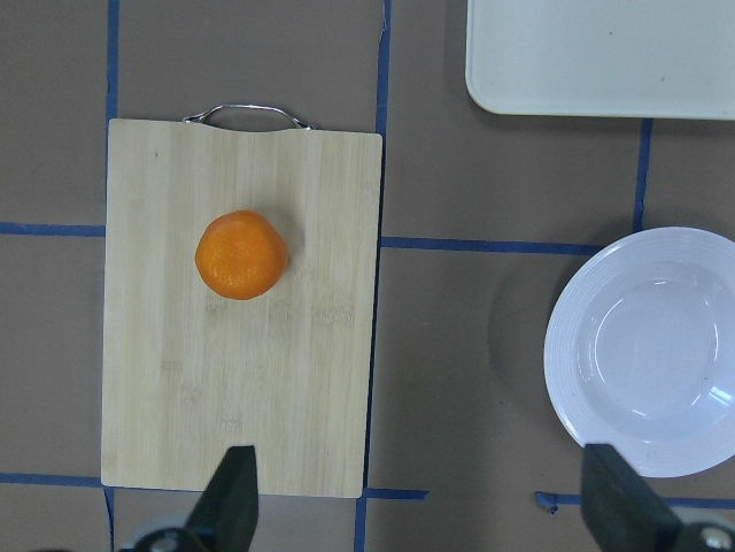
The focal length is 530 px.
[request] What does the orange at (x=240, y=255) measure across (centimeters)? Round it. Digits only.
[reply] 7
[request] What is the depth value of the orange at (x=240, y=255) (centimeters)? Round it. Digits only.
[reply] 41
